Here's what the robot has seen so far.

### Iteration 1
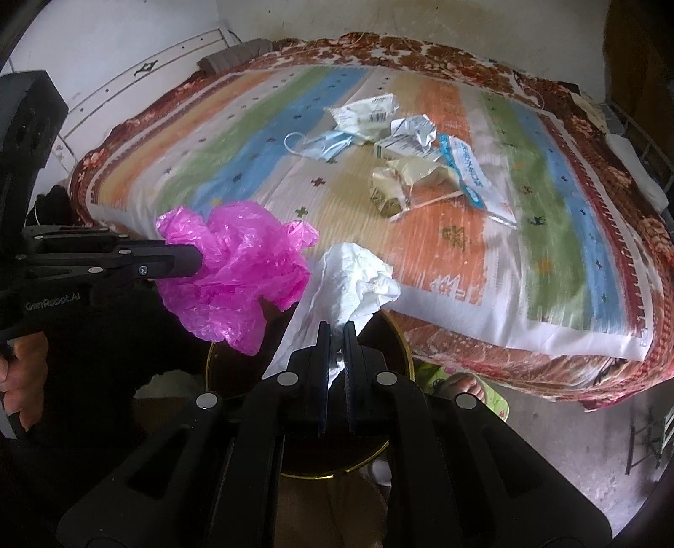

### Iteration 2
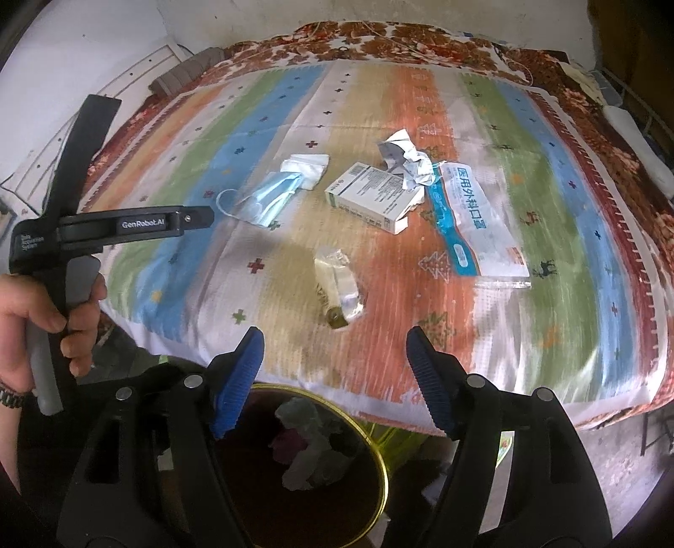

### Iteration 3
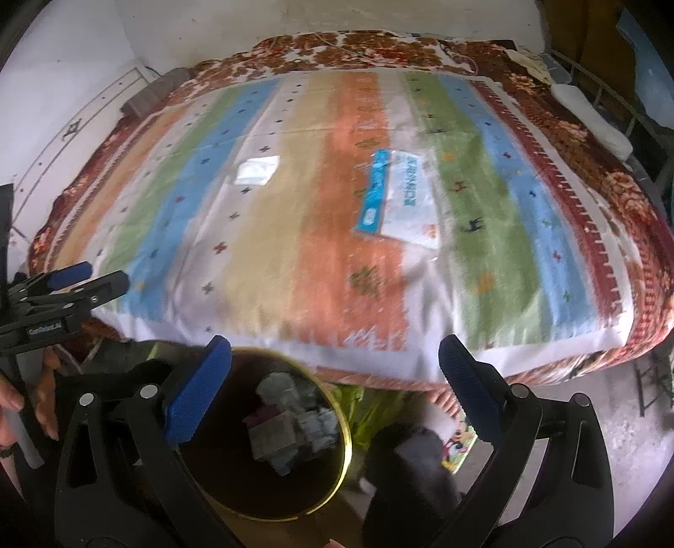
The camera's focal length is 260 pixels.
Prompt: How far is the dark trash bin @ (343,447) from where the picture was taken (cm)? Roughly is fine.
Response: About 24 centimetres.

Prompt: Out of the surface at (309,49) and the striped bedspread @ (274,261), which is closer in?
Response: The striped bedspread @ (274,261).

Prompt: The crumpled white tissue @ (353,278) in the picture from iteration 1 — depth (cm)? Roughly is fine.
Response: About 12 centimetres.

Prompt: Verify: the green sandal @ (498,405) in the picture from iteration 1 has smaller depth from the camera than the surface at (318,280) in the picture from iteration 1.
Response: No.

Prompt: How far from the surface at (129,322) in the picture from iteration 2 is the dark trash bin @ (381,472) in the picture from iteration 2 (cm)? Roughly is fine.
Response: About 39 centimetres.

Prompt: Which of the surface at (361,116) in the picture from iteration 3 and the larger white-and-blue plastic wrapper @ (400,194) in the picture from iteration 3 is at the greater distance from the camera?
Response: The surface at (361,116) in the picture from iteration 3.

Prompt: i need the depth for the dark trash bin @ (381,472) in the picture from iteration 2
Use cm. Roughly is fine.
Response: About 20 centimetres.

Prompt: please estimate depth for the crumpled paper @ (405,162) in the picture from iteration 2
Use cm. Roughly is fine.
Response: About 28 centimetres.

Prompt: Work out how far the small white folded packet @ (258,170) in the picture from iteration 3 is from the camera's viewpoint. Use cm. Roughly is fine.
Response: About 39 centimetres.

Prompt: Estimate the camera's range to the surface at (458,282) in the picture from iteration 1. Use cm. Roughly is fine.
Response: About 27 centimetres.

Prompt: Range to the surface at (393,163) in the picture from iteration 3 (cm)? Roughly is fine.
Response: About 37 centimetres.

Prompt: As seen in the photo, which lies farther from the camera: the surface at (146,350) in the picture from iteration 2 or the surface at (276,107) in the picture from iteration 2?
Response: The surface at (276,107) in the picture from iteration 2.

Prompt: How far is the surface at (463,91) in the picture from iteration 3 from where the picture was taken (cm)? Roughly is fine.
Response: About 55 centimetres.

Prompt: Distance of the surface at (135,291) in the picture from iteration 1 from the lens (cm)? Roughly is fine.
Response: About 31 centimetres.

